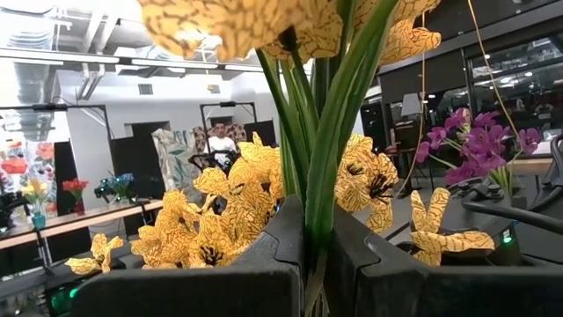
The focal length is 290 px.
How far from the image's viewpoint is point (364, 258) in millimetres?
61

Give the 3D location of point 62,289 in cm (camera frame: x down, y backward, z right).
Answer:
(95.1, -209.5, -164.6)

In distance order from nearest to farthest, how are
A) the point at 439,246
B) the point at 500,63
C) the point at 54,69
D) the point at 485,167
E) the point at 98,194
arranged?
the point at 439,246, the point at 485,167, the point at 98,194, the point at 54,69, the point at 500,63

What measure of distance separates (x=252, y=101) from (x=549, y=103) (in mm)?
3910

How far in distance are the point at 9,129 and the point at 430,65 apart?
5.37m

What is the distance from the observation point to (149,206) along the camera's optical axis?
8.556ft

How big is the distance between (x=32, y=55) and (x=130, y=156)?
151.1 centimetres

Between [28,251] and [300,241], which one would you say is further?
[28,251]

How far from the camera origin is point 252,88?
4.56 metres

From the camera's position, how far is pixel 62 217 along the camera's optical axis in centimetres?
249.6

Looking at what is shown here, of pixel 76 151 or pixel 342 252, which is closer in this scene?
pixel 342 252

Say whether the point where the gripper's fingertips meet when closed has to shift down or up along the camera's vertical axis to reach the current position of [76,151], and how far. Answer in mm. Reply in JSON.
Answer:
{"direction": "up", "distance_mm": 130}

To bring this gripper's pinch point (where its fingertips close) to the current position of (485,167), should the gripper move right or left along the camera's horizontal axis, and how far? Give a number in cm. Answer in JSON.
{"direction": "right", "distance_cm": 25.3}

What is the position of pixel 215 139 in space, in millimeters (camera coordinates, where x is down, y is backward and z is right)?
(-298, -3914, -937)

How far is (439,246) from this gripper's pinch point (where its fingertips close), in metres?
0.14

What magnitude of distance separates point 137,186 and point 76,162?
693 millimetres

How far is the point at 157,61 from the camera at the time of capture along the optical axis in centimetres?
375.1

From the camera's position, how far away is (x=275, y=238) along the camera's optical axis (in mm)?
71

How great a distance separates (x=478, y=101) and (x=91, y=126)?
4.97 meters

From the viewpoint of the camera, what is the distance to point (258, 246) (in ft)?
0.22

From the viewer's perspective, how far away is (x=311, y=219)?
0.274ft

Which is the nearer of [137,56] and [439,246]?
[439,246]

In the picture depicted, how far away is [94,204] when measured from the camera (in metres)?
2.86

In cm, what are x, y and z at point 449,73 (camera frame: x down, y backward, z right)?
(-130.0, -418.7, 245.7)

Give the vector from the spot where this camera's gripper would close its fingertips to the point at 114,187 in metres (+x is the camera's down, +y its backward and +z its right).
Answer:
(0.229, -2.608, -1.638)

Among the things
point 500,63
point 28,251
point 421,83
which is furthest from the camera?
point 421,83

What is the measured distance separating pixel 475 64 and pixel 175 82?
4.28m
